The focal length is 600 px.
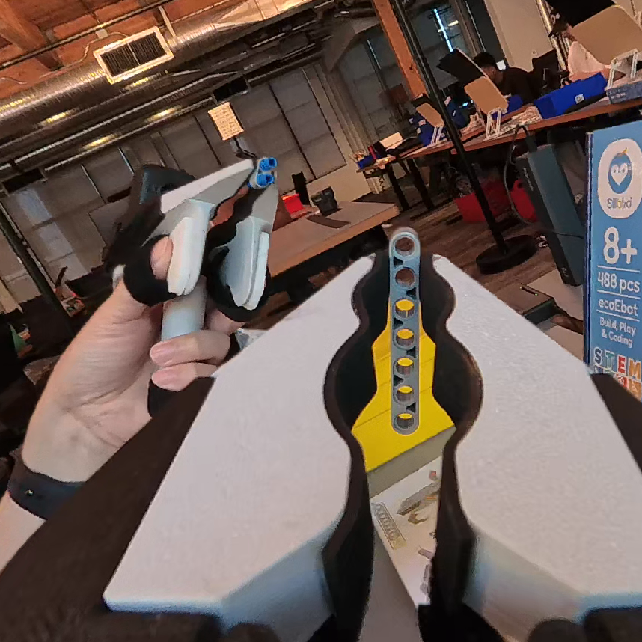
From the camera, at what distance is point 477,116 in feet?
13.832

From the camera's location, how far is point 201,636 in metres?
0.065

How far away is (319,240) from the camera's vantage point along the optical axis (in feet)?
6.097

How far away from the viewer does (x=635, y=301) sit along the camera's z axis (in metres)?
0.314

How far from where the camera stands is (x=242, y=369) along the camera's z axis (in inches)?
3.94

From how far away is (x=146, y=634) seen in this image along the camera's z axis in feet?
0.214

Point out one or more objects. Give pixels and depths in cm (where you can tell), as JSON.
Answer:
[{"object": "yellow bin", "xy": [378, 434]}, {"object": "small blue pin", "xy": [263, 172], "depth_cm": 31.3}]
